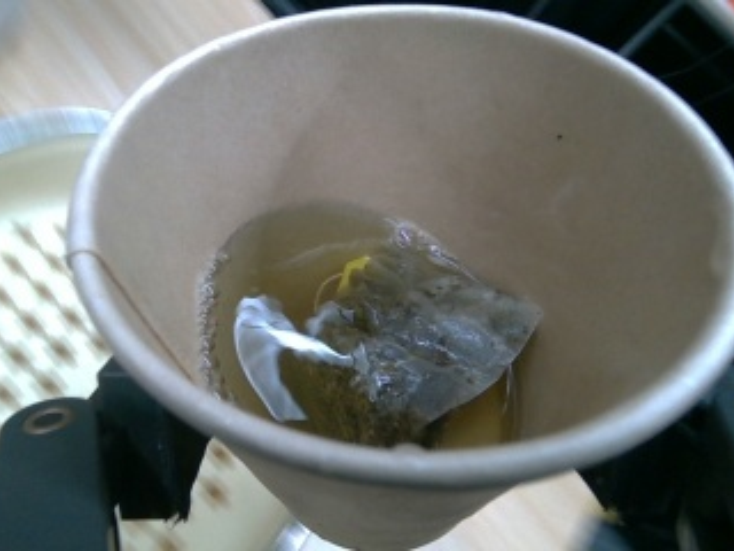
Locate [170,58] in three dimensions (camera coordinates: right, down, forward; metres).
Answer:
(-0.155, -0.172, 0.383)

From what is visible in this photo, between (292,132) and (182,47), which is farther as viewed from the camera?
(182,47)

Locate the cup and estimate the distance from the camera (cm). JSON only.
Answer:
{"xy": [420, 230], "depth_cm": 13.0}

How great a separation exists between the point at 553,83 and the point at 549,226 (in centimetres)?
2.6

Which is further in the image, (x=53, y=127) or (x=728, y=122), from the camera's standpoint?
(x=728, y=122)

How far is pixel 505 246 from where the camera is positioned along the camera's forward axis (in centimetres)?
11.5

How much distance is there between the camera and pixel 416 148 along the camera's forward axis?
0.363 feet

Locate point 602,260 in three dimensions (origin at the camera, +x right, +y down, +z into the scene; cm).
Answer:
(4.1, -0.3, 9.0)

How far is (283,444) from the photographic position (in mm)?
44

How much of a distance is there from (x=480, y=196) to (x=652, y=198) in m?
0.04

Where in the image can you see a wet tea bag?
(386, 345)

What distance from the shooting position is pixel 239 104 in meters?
0.09

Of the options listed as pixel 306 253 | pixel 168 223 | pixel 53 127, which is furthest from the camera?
pixel 53 127

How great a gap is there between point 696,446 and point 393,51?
0.08m

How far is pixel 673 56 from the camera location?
165.8cm

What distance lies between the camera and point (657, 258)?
0.08 m

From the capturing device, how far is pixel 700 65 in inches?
64.74

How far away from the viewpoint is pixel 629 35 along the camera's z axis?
1668 mm

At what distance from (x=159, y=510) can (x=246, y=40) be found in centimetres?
7.6
